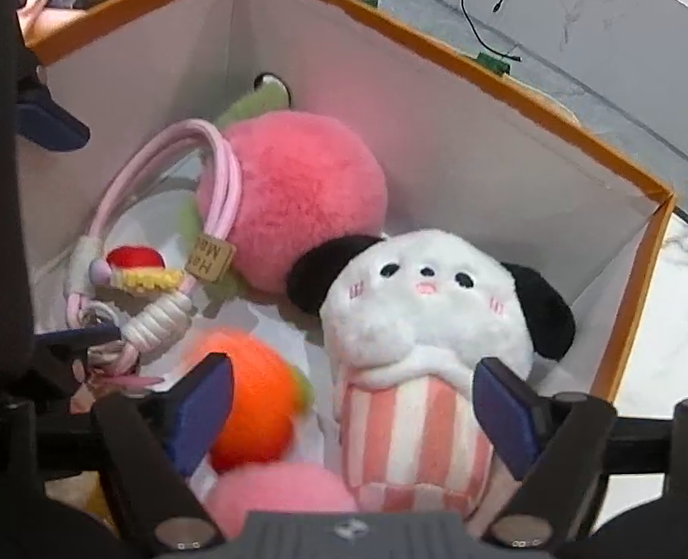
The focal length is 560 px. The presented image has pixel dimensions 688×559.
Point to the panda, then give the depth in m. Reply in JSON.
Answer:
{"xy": [426, 329], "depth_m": 0.194}

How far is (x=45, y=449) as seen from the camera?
0.277ft

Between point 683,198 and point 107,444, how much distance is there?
123.0 centimetres

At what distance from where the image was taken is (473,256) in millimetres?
215

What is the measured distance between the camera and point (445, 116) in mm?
225

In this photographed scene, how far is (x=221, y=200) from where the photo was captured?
23.0 cm

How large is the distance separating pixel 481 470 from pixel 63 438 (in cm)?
14.0

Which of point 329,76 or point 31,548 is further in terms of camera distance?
point 329,76

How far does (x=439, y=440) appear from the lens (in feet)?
0.586

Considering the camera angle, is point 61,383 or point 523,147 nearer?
point 61,383

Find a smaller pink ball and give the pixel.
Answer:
(281,493)

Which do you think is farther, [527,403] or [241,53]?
[241,53]

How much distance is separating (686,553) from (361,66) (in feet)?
0.727

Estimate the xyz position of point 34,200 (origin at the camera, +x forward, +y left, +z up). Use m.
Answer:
(0.214, 0.130, 0.031)

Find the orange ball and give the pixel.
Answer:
[254,401]

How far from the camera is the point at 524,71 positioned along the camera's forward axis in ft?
3.816

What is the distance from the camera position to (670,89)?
1.047m

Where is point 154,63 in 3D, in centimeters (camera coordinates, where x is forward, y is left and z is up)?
(22.8, 8.4, 9.3)

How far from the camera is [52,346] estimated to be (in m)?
0.150

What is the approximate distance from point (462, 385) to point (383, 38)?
13.8cm
